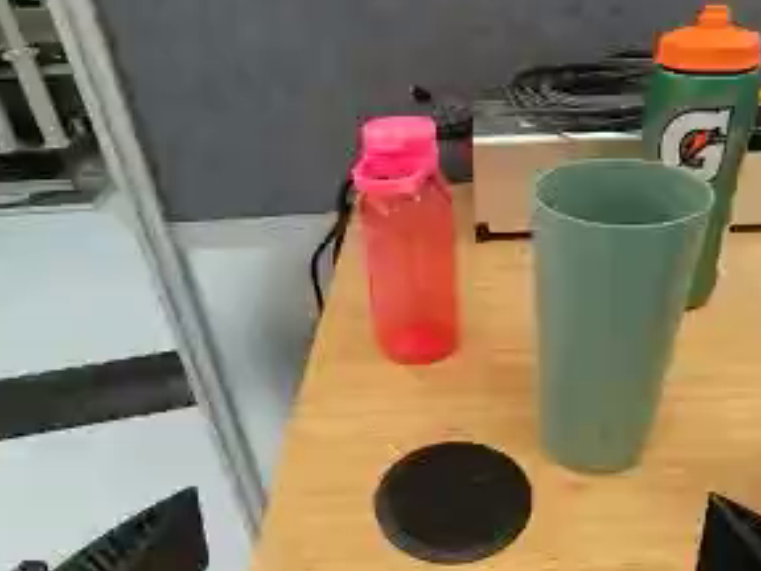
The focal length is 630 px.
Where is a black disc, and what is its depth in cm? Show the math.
Position in the image: (453, 506)
Opposite edges: (373, 503), (532, 503)
Size in pixels = 532 - 373 = 159 px
Actual size ≈ 9.3 cm
Depth = focal length × actual size / size in pixels = 630 × 9.3 / 159 = 36.8 cm
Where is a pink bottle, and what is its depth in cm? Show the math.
Position in the image: (408, 265)
Opposite edges: (392, 117), (425, 364)
Size in pixels = √((425 - 392)² + (364 - 117)²) = 249 px
Actual size ≈ 17.6 cm
Depth = focal length × actual size / size in pixels = 630 × 17.6 / 249 = 44.5 cm
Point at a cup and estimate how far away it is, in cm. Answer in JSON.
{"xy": [619, 323], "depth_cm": 31.5}
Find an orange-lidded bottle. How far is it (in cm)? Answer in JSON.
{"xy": [709, 125], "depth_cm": 43.2}
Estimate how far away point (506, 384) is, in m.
0.462
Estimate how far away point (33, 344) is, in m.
1.792
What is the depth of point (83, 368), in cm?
168.2
